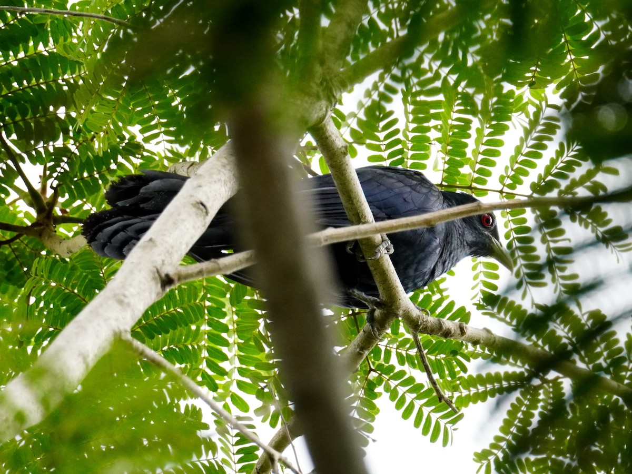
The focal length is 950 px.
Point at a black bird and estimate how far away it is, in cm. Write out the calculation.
Pixel: (329, 210)
Edge pixels: (89, 217), (496, 236)
Size in the image = sqrt((496 - 89)**2 + (236 - 217)**2) = 407 px
True size ~ 36.0 cm
Distance = focal length * true size / size in the image = 950 * 36.0 / 407 = 84.0 cm
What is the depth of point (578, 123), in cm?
40.1
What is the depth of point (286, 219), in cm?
38.0
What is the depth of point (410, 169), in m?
0.862
